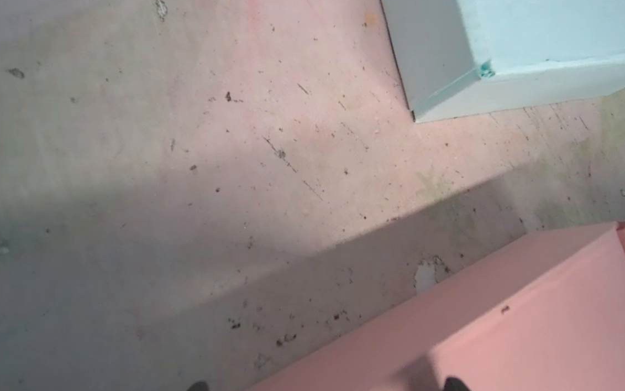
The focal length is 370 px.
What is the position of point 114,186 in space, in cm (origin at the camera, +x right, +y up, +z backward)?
(-6.1, 0.3, -11.8)

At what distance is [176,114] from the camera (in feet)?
0.417

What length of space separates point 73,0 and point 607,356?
208 mm

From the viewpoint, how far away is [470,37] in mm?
124

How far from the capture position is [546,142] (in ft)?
0.627

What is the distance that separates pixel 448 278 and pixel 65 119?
15.0 centimetres

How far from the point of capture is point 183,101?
129 millimetres

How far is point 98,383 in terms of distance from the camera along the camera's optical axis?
0.357 feet

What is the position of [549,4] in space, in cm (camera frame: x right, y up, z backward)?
(9.4, 7.0, -14.2)

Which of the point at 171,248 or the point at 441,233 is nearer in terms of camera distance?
the point at 171,248

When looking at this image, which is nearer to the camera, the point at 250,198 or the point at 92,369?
the point at 92,369

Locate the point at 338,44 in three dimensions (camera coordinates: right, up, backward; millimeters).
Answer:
(11, 59, -154)

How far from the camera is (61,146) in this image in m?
0.114

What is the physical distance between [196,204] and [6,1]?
0.265 ft

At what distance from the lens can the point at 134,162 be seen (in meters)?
0.121

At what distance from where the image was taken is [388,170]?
0.154 m

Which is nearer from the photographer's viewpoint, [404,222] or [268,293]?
[268,293]

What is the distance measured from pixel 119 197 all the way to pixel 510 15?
0.147m

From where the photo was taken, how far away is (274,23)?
0.145 meters

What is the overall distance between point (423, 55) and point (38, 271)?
14.6cm

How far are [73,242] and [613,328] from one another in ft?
0.583
